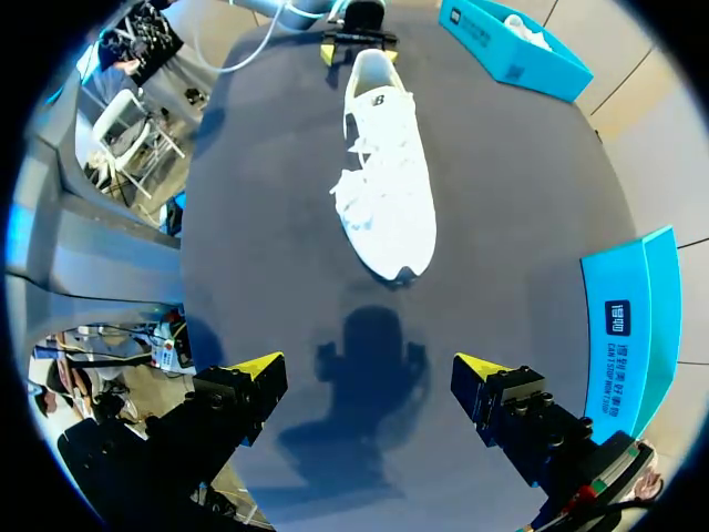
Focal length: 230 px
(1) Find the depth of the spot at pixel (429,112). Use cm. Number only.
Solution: 30.9
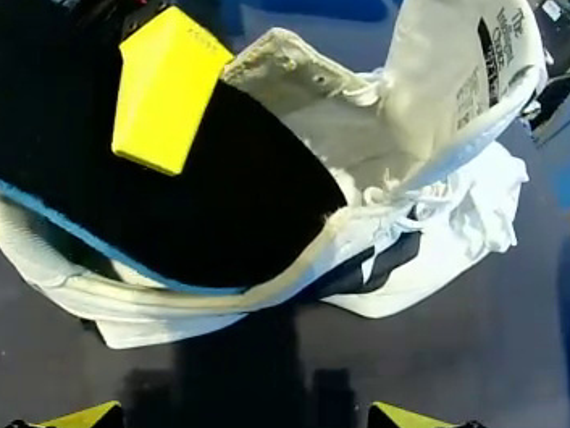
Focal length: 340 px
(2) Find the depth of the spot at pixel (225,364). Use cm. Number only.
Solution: 17.4
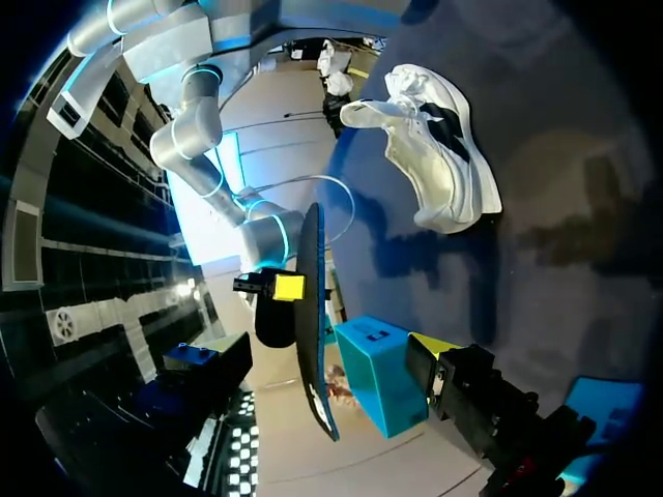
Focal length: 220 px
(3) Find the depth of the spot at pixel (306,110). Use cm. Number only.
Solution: 223.4
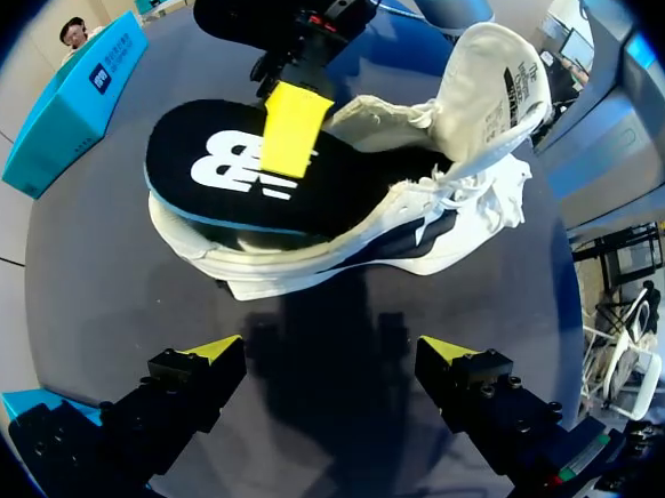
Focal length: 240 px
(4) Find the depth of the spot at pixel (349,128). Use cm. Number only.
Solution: 12.3
